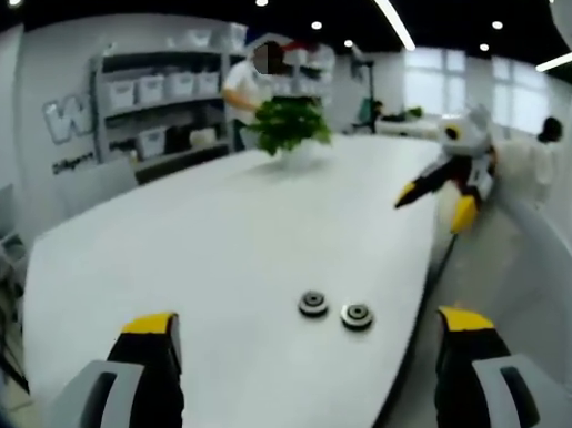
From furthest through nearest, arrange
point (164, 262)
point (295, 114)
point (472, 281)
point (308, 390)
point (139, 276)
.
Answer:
point (295, 114), point (164, 262), point (139, 276), point (472, 281), point (308, 390)

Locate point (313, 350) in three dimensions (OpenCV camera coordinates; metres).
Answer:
(0.032, 0.173, 0.261)

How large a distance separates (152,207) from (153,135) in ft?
5.650

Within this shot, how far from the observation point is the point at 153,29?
1812 millimetres

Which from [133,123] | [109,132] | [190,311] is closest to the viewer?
[190,311]

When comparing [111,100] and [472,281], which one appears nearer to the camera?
[472,281]

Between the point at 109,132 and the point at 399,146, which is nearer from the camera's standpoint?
the point at 399,146

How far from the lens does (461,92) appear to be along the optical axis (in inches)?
133.84

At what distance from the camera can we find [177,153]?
2116 millimetres

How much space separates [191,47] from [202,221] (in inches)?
85.28

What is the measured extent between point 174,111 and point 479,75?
5.595 meters

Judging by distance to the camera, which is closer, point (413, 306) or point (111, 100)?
point (413, 306)

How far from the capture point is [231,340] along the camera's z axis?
0.926ft

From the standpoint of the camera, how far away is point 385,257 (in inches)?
16.24

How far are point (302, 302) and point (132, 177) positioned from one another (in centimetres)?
119.0

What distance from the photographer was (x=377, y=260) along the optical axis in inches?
16.15

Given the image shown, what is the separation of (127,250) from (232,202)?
35.3 cm

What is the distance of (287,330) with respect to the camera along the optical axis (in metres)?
0.295

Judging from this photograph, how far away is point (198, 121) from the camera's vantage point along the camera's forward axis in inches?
107.73

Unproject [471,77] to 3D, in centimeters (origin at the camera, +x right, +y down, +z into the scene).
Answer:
(380.4, -282.9, 312.7)

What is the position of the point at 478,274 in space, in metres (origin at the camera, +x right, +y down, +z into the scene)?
(0.260, 0.087, 0.236)

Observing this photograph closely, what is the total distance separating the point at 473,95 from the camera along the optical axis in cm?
325.8

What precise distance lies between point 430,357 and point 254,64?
1928 mm
